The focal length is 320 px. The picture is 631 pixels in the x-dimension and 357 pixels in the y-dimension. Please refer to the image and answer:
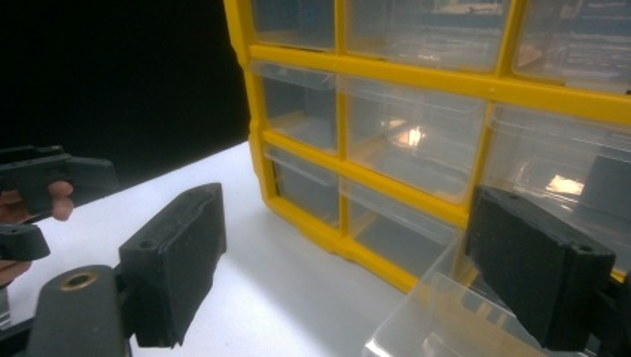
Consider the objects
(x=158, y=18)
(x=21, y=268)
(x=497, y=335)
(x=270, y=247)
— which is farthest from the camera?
(x=158, y=18)

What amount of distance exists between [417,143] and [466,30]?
8.2 centimetres

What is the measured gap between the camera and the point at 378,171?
0.282 m

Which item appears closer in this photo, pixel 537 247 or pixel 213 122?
pixel 537 247

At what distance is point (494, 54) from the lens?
0.186 meters

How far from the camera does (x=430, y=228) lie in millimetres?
250

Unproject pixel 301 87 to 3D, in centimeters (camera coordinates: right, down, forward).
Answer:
(-1.2, -9.0, 31.4)

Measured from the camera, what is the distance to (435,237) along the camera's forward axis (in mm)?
247

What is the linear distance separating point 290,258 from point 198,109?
0.342 m

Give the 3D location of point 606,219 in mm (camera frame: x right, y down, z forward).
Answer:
(157, 22, 172)

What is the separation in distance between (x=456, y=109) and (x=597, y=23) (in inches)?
2.90

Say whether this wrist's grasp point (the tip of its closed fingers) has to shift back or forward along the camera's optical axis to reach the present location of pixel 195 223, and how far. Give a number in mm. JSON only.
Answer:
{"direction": "back", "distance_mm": 36}

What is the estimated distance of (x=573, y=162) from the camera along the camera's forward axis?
0.571 ft

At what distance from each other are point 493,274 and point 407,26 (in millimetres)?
187

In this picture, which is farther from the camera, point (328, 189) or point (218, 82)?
point (218, 82)

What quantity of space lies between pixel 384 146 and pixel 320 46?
0.101 m

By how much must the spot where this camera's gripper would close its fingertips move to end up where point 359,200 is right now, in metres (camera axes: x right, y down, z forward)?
(0.032, 0.011, 0.184)

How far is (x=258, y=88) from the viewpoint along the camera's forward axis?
14.13 inches

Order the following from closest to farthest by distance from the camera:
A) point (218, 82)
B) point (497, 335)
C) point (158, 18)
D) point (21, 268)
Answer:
point (497, 335)
point (21, 268)
point (158, 18)
point (218, 82)

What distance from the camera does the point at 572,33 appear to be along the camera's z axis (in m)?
0.164

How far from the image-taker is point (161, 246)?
64mm

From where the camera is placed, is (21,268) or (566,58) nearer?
(566,58)

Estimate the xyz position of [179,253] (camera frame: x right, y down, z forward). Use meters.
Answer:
(-0.029, 0.016, 0.069)

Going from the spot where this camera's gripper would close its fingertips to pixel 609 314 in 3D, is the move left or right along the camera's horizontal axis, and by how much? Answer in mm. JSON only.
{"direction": "right", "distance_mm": 47}

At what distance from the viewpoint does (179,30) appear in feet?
1.657

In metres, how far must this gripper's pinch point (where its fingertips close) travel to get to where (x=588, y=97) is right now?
0.139

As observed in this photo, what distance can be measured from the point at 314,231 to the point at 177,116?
0.335 metres
